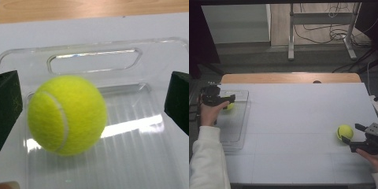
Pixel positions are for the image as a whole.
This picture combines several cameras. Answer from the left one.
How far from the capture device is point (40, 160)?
0.160 m

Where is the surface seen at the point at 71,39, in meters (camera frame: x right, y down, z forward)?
(-0.033, -0.077, 0.236)

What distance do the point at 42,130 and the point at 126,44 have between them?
102mm

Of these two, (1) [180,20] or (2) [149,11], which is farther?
(2) [149,11]

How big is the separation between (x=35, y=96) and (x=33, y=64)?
0.033 meters

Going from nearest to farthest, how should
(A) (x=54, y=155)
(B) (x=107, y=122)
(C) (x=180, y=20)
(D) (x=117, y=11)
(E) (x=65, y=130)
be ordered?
1. (E) (x=65, y=130)
2. (A) (x=54, y=155)
3. (B) (x=107, y=122)
4. (C) (x=180, y=20)
5. (D) (x=117, y=11)

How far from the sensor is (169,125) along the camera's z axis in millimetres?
194

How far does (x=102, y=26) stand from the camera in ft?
0.829

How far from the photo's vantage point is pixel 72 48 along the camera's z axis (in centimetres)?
14.1

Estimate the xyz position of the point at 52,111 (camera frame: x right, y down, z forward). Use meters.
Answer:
(-0.030, 0.012, 0.121)

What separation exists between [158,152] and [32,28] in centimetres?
22.7

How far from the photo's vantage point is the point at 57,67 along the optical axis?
0.202 m

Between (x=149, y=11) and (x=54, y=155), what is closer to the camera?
(x=54, y=155)

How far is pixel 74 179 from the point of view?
0.157 metres

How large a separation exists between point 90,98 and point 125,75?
3.90 inches

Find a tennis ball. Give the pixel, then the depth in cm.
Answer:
(67,115), 12.0 cm

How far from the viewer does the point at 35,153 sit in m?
0.162

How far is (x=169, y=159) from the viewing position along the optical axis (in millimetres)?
178
